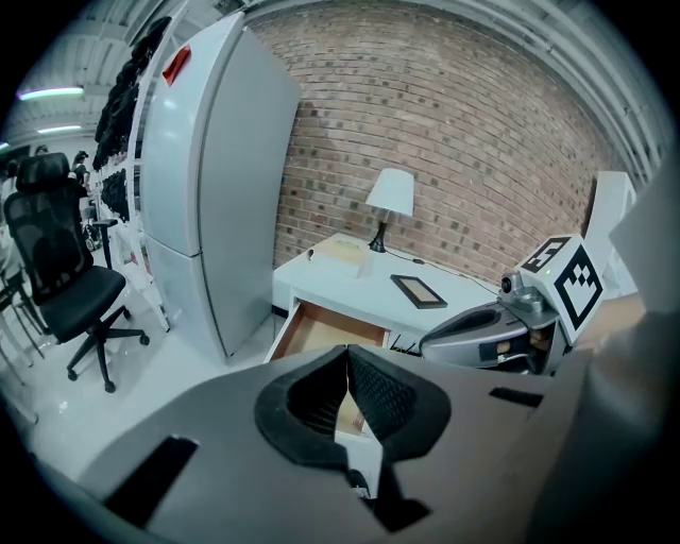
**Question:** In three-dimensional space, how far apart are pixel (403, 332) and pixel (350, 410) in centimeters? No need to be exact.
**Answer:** Approx. 27 centimeters.

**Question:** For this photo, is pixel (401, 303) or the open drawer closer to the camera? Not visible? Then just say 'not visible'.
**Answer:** Pixel (401, 303).

